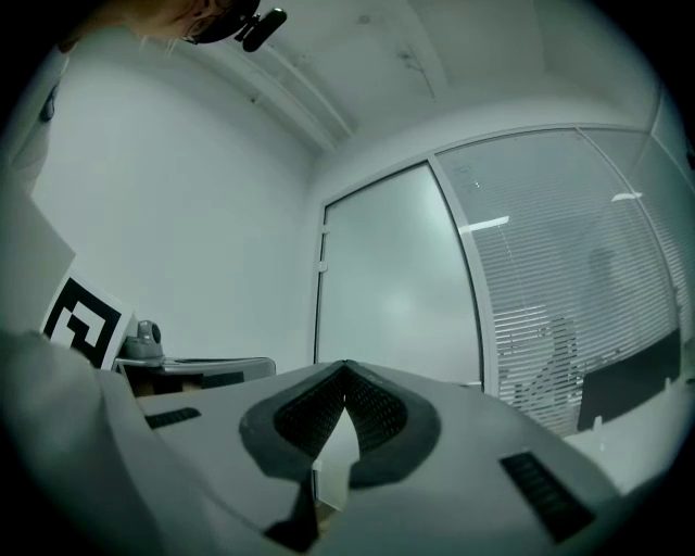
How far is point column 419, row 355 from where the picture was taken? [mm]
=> 649 millimetres
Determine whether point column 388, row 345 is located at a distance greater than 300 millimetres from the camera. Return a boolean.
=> true
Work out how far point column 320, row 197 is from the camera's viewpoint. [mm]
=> 1414 millimetres
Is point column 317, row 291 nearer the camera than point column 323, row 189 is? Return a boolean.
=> true
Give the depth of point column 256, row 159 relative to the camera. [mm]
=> 1154 millimetres
